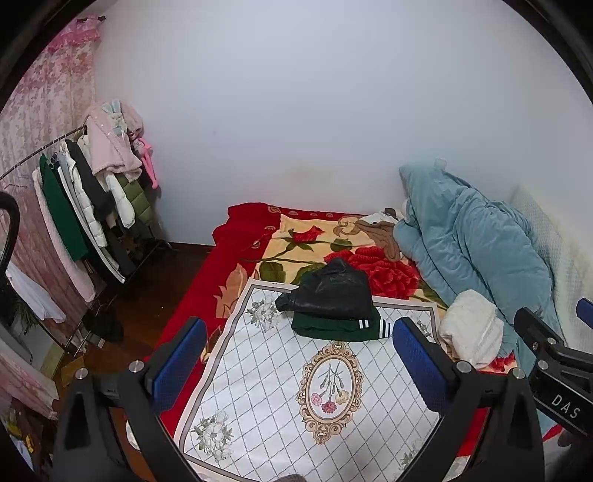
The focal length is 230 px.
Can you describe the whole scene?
This is a bedroom with a bed against a plain wall and a rack of clothes beside a pink curtain. The bed has colorful floral bedding, a patterned cloth, folded garments and a bunched-up blue comforter. Dark gripper arms are visible at the bottom of the view.
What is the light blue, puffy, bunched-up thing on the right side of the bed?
It is a comforter.
Which is farther out, the bed at pixel (207,296) or the green garment at pixel (335,326)?
I'd go with the bed.
When you look at this photo, can you tell me which of the two, the dark wooden floor at pixel (156,281) or the plain white wall at pixel (296,111), is positioned farther away from the camera that took it?
The dark wooden floor is further.
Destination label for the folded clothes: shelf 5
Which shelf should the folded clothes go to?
Shelf 5
At what distance from the camera does the black jacket at pixel (331,292) appear?
Looks like 77.4 cm.
Estimate the real-world distance between the dark wooden floor at pixel (156,281) and the plain white wall at pixel (296,111).
Looks like 157.5 cm.
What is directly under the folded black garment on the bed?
A folded dark green garment
